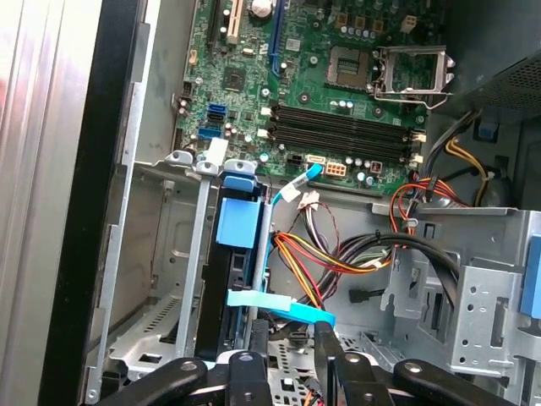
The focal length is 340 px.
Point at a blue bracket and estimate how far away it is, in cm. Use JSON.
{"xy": [281, 304], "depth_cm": 18.2}
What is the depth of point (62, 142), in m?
0.346
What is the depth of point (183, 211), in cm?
34.5
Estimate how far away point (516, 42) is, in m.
0.239
